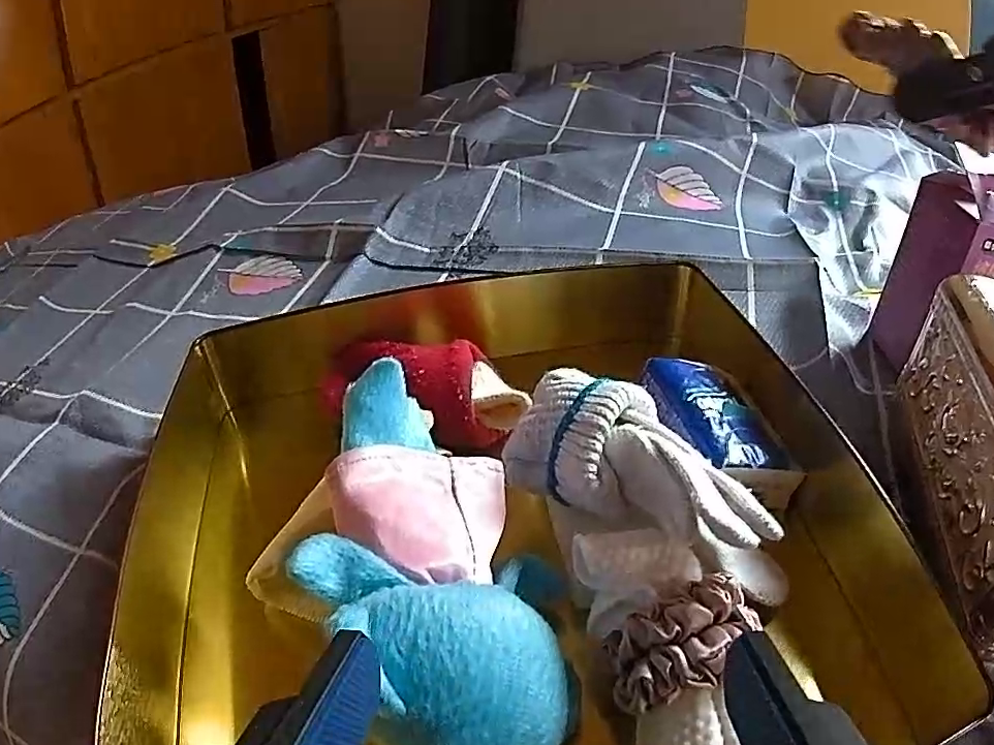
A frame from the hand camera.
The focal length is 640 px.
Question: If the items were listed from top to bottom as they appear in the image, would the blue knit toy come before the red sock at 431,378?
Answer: No

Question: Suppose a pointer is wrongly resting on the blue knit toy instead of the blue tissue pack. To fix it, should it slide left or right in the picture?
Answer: Right

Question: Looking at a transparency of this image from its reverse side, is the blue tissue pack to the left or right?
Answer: Left

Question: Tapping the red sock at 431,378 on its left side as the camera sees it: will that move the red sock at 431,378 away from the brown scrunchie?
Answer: No

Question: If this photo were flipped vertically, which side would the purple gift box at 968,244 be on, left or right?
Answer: Right

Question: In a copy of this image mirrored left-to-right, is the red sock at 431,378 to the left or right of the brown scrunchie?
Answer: Right

